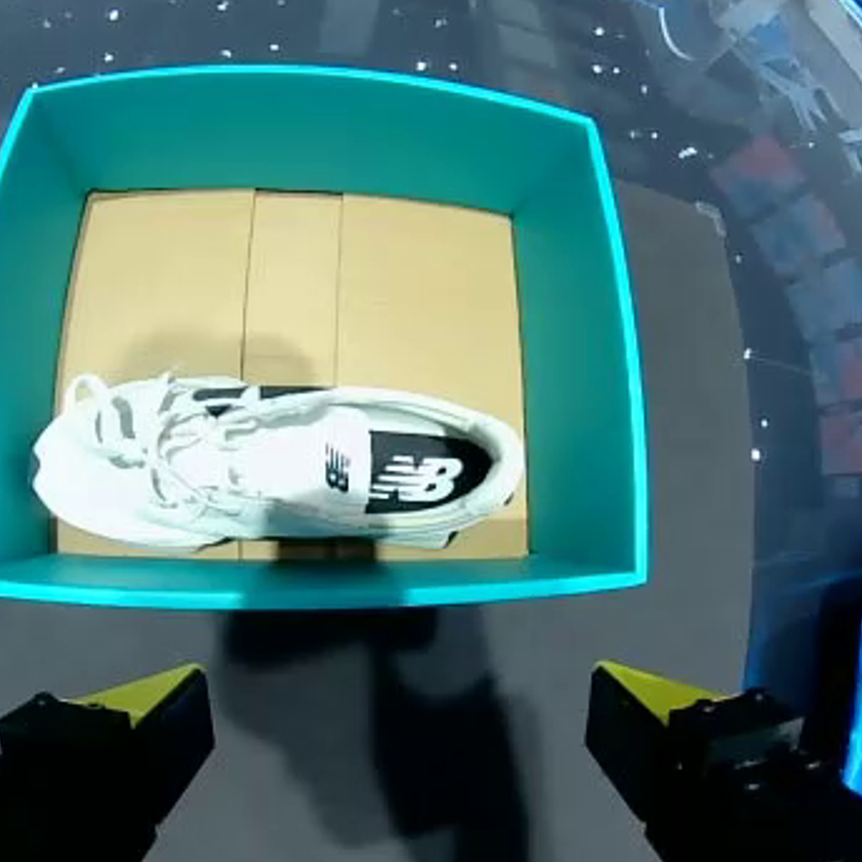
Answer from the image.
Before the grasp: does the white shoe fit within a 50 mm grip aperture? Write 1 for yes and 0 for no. 0
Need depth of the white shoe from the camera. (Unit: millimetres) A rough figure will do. about 267 mm
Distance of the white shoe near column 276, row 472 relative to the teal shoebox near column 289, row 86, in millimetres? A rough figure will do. about 233 mm
